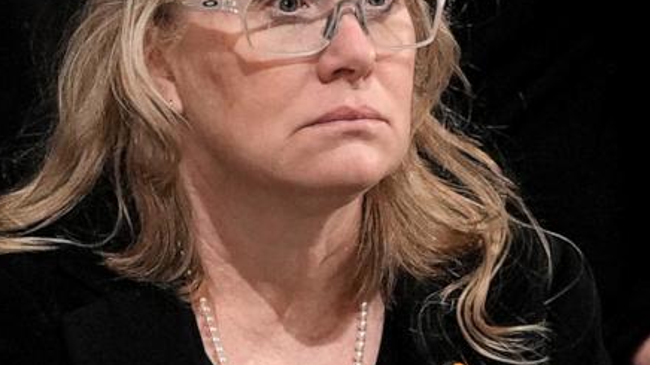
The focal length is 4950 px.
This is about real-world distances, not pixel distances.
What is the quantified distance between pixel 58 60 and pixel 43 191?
2.27 feet

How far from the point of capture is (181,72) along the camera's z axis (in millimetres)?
5907

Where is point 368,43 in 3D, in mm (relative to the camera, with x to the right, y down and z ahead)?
(50, -159, 5675)

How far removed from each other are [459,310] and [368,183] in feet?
1.19

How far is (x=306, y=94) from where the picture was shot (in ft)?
18.6

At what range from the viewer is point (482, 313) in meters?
6.00

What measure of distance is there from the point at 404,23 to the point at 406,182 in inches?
14.3

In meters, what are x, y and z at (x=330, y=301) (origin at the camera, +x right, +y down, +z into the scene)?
(0.01, 0.15, 6.04)

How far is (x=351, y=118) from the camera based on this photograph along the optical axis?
5652mm

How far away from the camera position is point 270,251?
5931 mm

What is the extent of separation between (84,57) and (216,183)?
0.29m

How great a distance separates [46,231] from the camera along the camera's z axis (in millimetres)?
5988

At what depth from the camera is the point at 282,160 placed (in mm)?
5680

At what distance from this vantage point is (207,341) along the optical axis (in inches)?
231

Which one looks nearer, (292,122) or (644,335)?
(292,122)

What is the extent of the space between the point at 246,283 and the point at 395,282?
0.22 m

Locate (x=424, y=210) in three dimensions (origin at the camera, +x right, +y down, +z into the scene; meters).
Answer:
(0.12, 0.04, 6.14)

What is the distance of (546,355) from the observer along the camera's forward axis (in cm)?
603

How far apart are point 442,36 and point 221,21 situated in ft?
1.86

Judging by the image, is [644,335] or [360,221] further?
[644,335]
